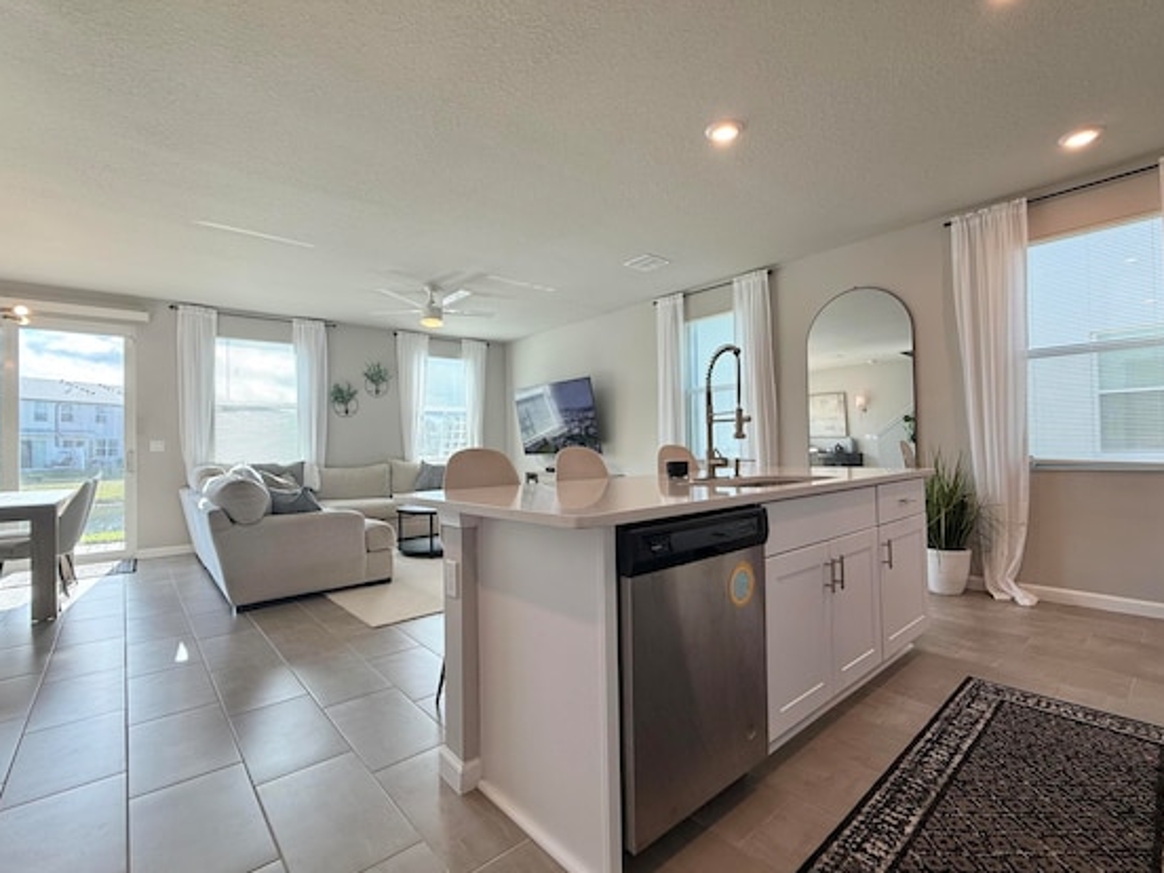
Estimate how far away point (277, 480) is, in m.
4.805
